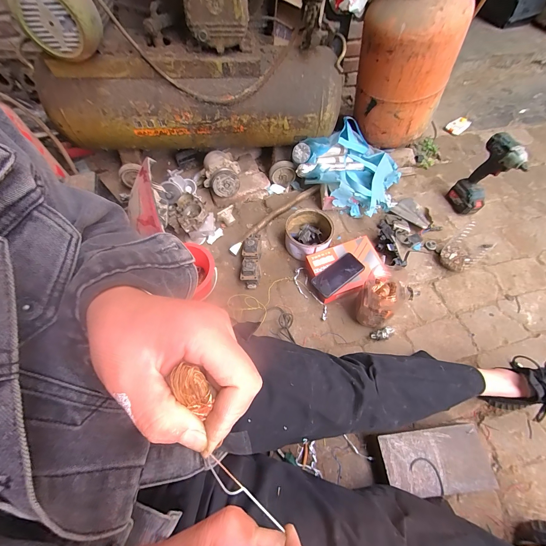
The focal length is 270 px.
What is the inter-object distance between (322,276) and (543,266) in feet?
2.359

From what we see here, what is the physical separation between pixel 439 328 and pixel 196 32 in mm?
1021

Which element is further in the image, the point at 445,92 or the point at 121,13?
the point at 445,92

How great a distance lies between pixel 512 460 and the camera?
0.608m

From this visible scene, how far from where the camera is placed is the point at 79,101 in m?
0.769

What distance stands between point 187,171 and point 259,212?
383 mm

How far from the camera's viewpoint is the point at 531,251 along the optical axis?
0.869 metres

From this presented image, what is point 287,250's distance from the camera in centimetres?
89.4

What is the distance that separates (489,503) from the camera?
0.572m

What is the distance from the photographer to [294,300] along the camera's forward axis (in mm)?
822

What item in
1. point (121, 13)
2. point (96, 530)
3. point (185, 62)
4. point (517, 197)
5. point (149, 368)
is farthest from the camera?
point (517, 197)

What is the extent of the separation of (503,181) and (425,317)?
718mm

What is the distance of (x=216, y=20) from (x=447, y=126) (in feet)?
3.484

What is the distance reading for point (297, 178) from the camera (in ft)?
3.424

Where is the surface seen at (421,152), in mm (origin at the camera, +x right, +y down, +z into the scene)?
(634, -514, 1138)

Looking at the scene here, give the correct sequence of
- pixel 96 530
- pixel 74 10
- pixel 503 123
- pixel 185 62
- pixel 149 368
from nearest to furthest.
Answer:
pixel 149 368 < pixel 96 530 < pixel 74 10 < pixel 185 62 < pixel 503 123

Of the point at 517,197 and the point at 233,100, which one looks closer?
the point at 233,100

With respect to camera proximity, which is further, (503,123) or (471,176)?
(503,123)

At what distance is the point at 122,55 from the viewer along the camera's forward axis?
72.1 cm

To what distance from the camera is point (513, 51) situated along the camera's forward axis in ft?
4.383

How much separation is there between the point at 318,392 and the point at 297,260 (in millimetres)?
490

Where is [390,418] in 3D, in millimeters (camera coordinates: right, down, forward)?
(234, 291, 531)

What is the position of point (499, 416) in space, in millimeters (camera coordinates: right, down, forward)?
(552, 350, 647)
